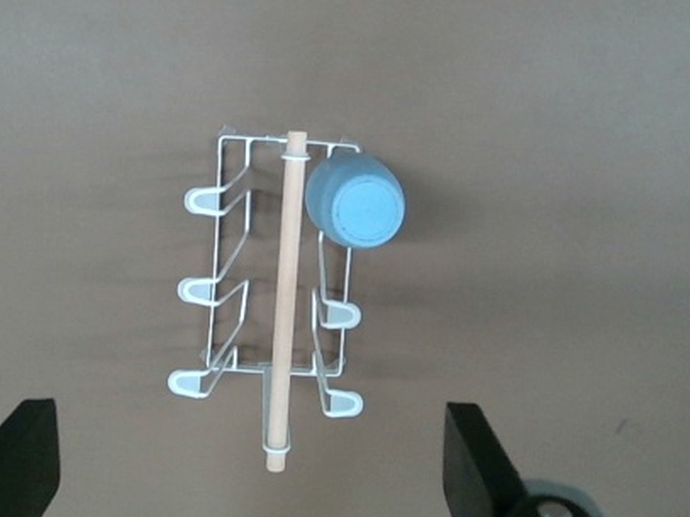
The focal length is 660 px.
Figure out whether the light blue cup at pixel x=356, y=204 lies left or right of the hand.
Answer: Right
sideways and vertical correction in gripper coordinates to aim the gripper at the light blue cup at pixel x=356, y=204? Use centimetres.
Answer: 5.6cm to the right, 2.8cm up
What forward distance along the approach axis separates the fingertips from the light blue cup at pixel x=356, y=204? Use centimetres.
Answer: 30.7cm
